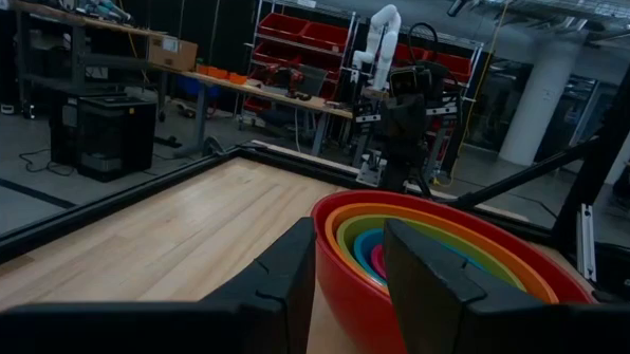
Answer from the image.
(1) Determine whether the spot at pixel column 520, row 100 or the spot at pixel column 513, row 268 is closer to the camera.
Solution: Going with the spot at pixel column 513, row 268.
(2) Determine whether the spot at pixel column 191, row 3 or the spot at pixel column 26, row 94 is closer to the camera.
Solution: Going with the spot at pixel column 26, row 94.
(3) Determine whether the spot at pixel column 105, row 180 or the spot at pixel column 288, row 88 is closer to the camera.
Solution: Going with the spot at pixel column 105, row 180.
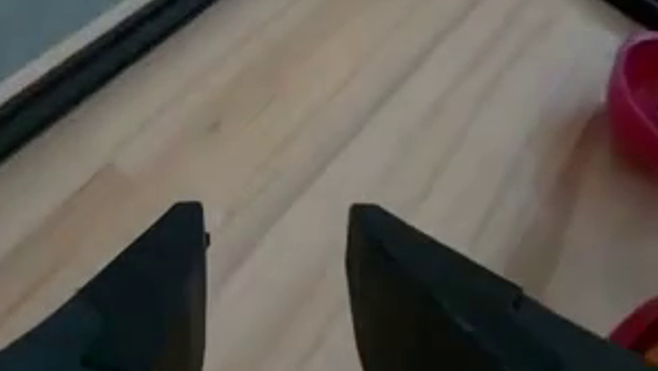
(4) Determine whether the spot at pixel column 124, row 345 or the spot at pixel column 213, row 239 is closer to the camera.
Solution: Going with the spot at pixel column 124, row 345.
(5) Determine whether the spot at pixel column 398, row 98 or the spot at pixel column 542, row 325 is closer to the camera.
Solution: Going with the spot at pixel column 542, row 325.
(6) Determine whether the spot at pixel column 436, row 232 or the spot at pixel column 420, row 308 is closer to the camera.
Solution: Going with the spot at pixel column 420, row 308.
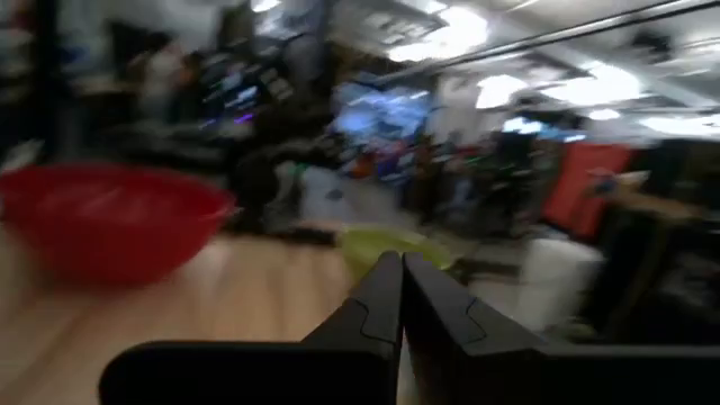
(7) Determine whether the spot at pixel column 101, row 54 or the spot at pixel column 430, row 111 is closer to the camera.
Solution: Going with the spot at pixel column 101, row 54.
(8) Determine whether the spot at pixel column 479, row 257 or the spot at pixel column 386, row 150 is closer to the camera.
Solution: Going with the spot at pixel column 479, row 257.
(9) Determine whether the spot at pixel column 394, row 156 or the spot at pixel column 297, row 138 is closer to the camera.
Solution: Going with the spot at pixel column 297, row 138.
